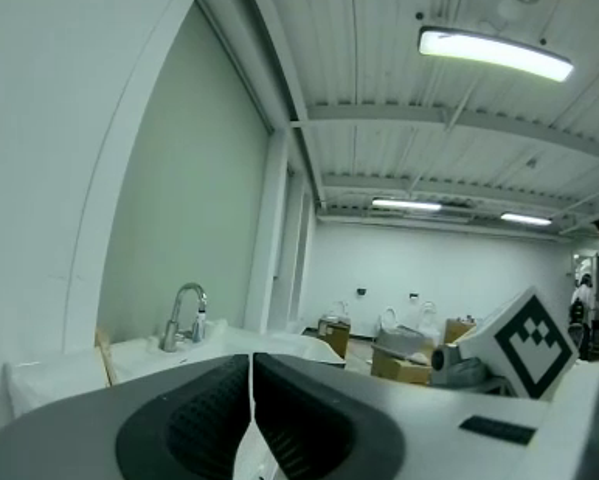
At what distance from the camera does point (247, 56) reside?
4.461ft

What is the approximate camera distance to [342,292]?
4.472 meters

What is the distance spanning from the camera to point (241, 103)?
61.15 inches

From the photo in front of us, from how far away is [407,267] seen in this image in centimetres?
441.8

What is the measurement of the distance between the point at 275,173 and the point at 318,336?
7.793ft

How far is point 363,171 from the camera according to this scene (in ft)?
11.570

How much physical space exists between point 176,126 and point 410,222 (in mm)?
4347

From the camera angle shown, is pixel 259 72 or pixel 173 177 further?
pixel 259 72

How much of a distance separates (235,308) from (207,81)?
1.522m

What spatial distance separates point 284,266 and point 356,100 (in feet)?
6.530

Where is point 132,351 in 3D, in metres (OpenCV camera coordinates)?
(-0.482, 0.339, 0.538)

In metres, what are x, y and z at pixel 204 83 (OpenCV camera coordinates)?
(-0.487, -0.874, 1.075)

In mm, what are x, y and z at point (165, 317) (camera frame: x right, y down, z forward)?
(-592, 354, 903)

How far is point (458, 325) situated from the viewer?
393.1 cm

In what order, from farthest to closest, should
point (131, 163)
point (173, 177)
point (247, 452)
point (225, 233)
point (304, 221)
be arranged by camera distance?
point (304, 221), point (225, 233), point (173, 177), point (131, 163), point (247, 452)

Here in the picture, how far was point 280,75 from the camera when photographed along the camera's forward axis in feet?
5.946

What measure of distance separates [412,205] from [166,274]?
3.806 m

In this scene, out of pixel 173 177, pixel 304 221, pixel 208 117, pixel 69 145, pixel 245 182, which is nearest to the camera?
pixel 69 145

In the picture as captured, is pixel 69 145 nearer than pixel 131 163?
Yes

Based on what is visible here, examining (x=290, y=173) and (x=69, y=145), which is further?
(x=290, y=173)

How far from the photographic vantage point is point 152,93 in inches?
29.10

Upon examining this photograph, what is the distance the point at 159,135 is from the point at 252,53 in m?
1.033

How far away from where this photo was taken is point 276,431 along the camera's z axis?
3.24 inches
